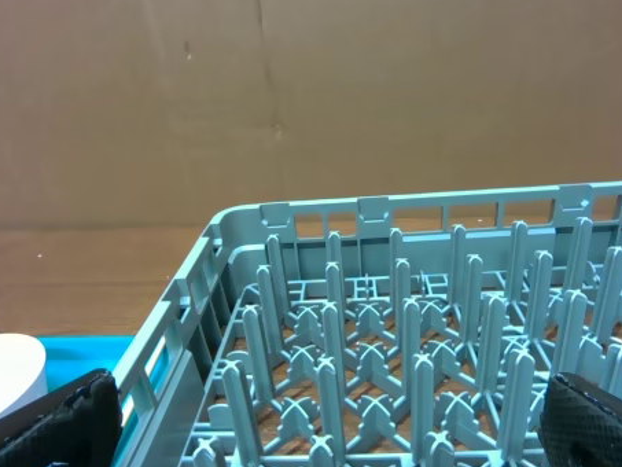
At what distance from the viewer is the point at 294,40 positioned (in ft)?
1.797

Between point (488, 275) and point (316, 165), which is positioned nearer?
point (488, 275)

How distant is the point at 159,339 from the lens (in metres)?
0.302

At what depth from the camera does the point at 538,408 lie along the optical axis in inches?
10.83

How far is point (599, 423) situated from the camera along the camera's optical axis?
7.4 centimetres

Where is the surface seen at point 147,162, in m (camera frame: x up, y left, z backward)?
(0.102, 0.235, -0.651)

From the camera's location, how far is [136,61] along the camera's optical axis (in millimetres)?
590

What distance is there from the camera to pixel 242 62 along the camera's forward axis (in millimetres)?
569

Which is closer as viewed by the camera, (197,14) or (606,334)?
(606,334)

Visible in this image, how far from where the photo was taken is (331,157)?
1.980ft

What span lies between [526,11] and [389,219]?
0.300 metres

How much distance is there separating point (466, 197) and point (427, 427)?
0.770ft

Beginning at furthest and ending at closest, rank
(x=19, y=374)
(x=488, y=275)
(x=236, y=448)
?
(x=488, y=275)
(x=19, y=374)
(x=236, y=448)

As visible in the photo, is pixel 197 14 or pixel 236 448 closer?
pixel 236 448

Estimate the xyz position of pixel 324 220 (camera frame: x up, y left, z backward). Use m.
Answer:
(0.013, -0.014, -0.432)

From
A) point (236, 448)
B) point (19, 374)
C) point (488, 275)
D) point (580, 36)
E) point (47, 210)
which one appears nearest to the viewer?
point (236, 448)

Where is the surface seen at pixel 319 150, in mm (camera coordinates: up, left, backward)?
(112, -12, -603)

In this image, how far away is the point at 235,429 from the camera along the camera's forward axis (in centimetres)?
26.0

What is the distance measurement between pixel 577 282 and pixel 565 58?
0.924 ft

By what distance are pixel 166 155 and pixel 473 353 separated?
491 millimetres

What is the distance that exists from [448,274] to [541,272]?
0.377ft

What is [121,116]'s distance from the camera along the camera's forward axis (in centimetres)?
62.7

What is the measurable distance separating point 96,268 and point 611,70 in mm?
676
